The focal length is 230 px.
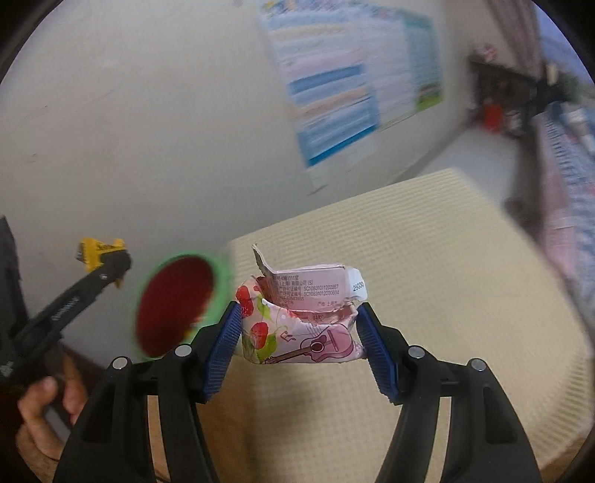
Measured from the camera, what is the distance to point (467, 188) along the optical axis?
382 millimetres

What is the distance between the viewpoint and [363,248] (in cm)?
36.2

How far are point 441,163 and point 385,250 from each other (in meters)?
1.325

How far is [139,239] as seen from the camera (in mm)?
496

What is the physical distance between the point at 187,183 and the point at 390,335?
1.887 feet

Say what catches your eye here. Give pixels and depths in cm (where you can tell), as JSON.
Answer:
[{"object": "checked table", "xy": [427, 268], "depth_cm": 30.2}, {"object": "torn pink strawberry-print carton", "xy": [297, 320], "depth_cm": 10.0}, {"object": "yellow wrapper", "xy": [93, 253]}, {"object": "bin", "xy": [223, 275], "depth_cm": 37.9}]

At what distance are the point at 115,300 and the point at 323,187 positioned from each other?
0.797 metres

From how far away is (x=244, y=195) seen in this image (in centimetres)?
63.7

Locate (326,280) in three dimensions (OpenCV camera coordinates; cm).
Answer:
(1.4, 1.4, 10.9)

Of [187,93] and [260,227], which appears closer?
[187,93]

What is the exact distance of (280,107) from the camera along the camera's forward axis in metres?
0.557

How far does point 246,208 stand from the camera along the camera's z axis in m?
0.660

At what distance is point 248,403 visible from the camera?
0.240m

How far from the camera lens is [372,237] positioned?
37.1cm

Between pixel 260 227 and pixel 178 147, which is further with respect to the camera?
pixel 260 227

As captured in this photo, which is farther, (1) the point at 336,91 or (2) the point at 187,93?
(1) the point at 336,91

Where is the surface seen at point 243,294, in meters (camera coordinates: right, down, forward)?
(-0.028, 0.022, 0.115)

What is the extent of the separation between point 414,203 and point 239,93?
1.612 feet
